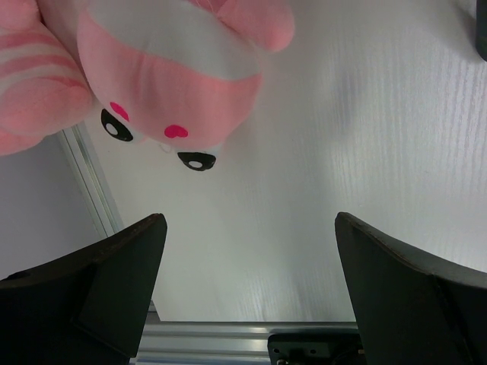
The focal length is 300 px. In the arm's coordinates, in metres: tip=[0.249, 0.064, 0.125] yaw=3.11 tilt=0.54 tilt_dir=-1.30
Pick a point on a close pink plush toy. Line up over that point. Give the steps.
Close pink plush toy: at (170, 66)
Going straight down, the gripper lands at: (273, 160)
Offset right in the image ≈ -0.046 m
Offset up in the image ≈ 0.074 m
Image right, in the arm's axes = (cos(yaw), sin(yaw)) = (cos(3.11), sin(3.11)) = (-1.000, 0.032)
Image up, in the arm's axes = (-sin(yaw), cos(yaw)) = (-0.032, -1.000)
Move = offset right · image right + offset up · image up = -0.046 · (-1.000, 0.032) + 0.074 · (-0.032, -1.000) = (0.044, -0.075) m
Target = tip + move = (0.249, 0.064) + (0.044, -0.075) = (0.293, -0.011) m
Distance to move = √(0.044² + (-0.075)²) = 0.087 m
Lined up already (within 0.02 m)? 0.087 ≥ 0.02, so no
